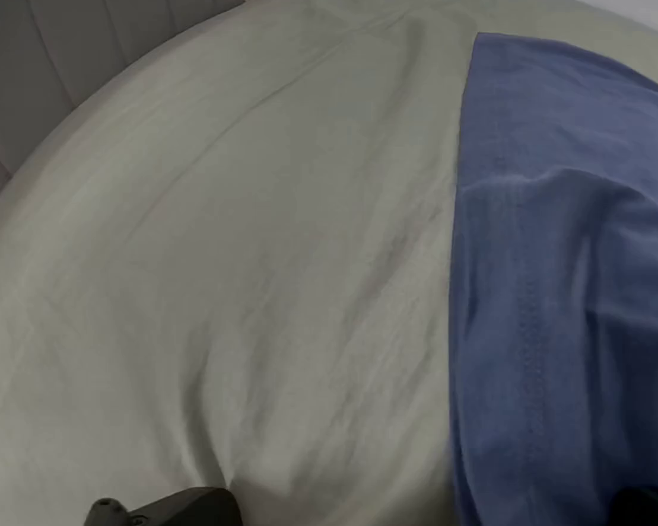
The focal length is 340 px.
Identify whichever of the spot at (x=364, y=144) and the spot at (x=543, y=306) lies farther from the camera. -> It's the spot at (x=364, y=144).
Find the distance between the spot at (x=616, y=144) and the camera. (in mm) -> Around 124mm.
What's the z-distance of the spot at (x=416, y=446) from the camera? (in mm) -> Roughly 71mm.
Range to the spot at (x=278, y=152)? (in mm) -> I'd estimate 158mm.
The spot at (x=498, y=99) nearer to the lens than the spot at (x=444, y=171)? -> no
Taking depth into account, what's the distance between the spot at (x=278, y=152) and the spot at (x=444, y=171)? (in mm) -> It's about 77mm.
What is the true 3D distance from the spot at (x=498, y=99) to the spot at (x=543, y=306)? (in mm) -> It comes to 130mm.
